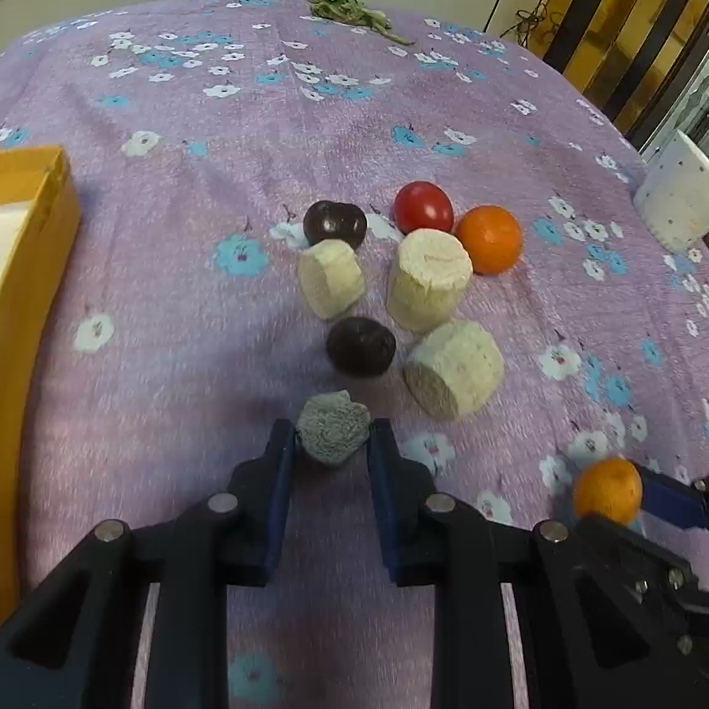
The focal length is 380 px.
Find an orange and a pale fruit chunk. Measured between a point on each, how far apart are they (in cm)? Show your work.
Orange: at (487, 231), depth ≈ 16.1 cm
Pale fruit chunk: at (453, 370), depth ≈ 12.3 cm
Gap across the image ≈ 6.8 cm
Depth gap = 16.1 − 12.3 = 3.8 cm
Distance = √(gap across the image² + depth gap²) = √(6.8² + 3.8²) = 7.8 cm
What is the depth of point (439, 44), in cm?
37.5
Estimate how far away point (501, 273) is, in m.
0.183
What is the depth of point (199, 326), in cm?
14.2
